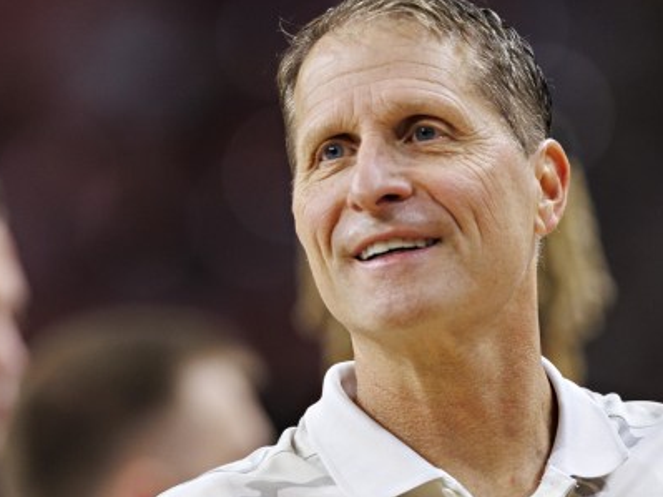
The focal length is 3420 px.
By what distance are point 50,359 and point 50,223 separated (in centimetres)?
572

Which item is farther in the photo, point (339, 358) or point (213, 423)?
point (213, 423)

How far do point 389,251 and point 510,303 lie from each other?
0.97 ft

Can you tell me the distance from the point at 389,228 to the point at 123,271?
1120 centimetres

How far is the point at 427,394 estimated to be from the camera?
182 inches

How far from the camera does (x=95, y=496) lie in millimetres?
9329

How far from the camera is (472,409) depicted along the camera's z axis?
15.3 feet

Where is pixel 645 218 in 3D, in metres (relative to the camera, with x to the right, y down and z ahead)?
(1.39, -0.13, 15.16)

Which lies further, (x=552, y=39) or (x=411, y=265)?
(x=552, y=39)

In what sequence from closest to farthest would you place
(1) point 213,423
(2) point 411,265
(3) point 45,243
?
(2) point 411,265, (1) point 213,423, (3) point 45,243

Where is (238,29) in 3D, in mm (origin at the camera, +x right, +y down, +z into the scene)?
(-443, -1044, 16264)

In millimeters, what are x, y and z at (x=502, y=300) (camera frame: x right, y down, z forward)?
(232, 70, 4625)

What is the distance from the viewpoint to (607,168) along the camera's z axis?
1541cm

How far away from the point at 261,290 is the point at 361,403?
1083 cm

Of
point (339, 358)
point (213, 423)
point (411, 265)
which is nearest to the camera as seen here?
point (411, 265)

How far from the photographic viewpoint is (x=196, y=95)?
16.2 metres

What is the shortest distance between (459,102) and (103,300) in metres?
10.9

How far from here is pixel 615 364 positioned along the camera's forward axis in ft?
47.3

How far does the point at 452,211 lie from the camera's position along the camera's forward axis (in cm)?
451

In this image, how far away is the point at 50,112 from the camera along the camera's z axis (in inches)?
628

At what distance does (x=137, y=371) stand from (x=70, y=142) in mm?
6340

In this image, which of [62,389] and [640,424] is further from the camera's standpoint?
[62,389]

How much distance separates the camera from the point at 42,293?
15.4m
